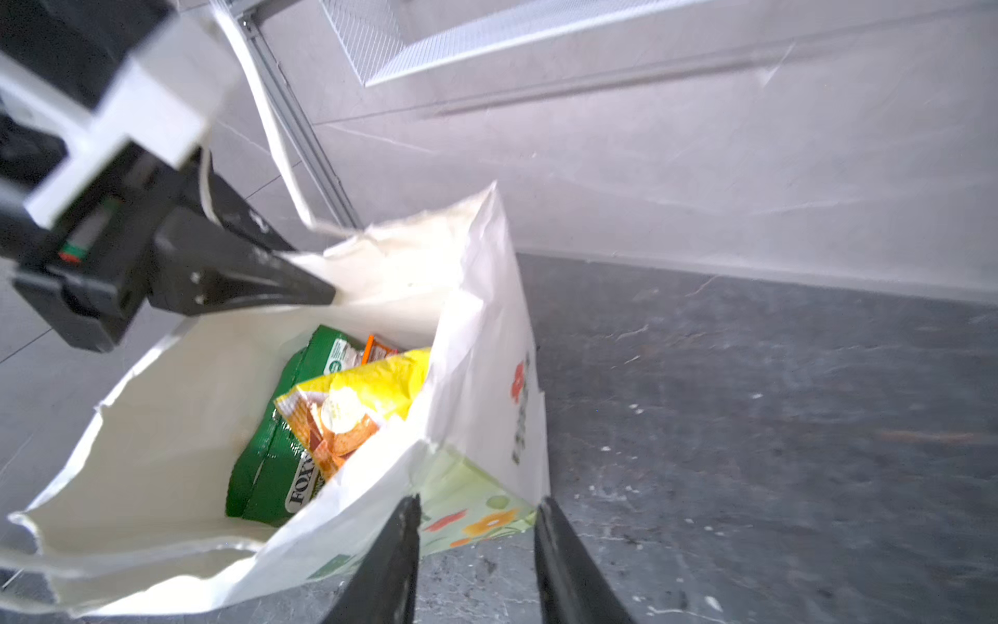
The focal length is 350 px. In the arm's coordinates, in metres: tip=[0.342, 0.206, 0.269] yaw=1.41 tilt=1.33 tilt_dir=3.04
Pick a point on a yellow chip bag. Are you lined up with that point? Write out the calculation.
Yellow chip bag: pixel (372, 384)
Going straight down, the gripper lands: below the image
Offset right in the image ~ -0.066 m
Offset up in the image ~ 0.081 m
Image right, in the arm's axes = (cos(yaw), sin(yaw)) = (cos(1.41), sin(1.41)) = (0.160, 0.987)
Image up, in the arm's axes = (-sin(yaw), cos(yaw)) = (-0.987, 0.160)
Move = offset right * image right + offset up * image up = -0.066 * (0.160, 0.987) + 0.081 * (-0.987, 0.160) = (-0.091, -0.052) m
New position = tip + move = (0.342, 0.206) + (-0.091, -0.052) = (0.251, 0.154) m
Length of the move = sqrt((-0.091)**2 + (-0.052)**2) = 0.105 m
Lined up (within 0.02 m)? 0.105 >= 0.02, so no
